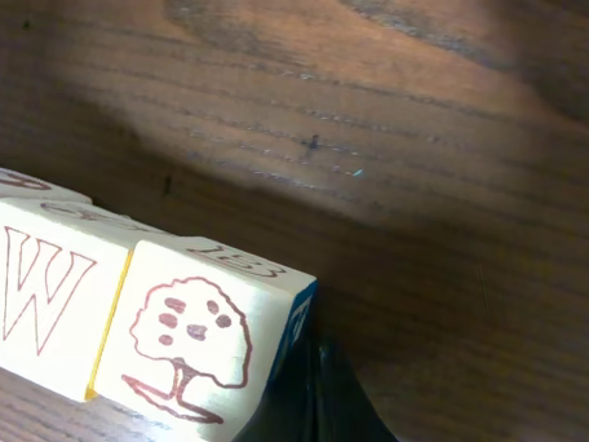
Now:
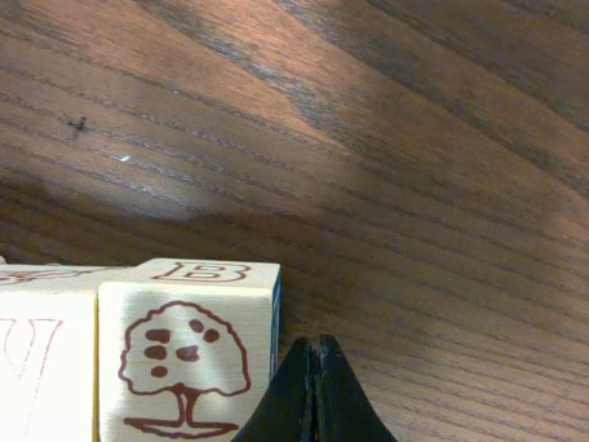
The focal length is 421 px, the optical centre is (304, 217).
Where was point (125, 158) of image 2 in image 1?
[358, 172]
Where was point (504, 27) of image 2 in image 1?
out of view
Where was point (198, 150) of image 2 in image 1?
[433, 157]
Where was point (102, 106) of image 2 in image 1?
[333, 122]
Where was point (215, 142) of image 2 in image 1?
[451, 147]
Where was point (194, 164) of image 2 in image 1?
[430, 173]
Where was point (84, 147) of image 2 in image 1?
[317, 165]
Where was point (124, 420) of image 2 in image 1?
moved
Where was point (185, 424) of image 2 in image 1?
moved
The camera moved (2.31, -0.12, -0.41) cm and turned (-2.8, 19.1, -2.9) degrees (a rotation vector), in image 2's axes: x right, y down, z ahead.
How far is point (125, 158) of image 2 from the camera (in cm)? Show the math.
Match in image 1: (358, 172)
Lens distortion: small
Without the rotation = (358, 172) rotated by (2.8, -19.1, 2.9) degrees = (219, 149)
Shift in x = 219 - 125 = 94 px
Pixels from centre = 219 - 304 = -85 px
Depth = (focal length * move right - pixels from centre * move ahead) / shift = (421 * 2.31 - (-85) * (-0.41)) / 94 = (972.51 - 34.85) / 94 = 937.66 / 94 = 10.0 cm
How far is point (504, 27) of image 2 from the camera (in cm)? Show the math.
Match in image 1: out of view, so can't triangulate
Depth ≈ 10.8 cm
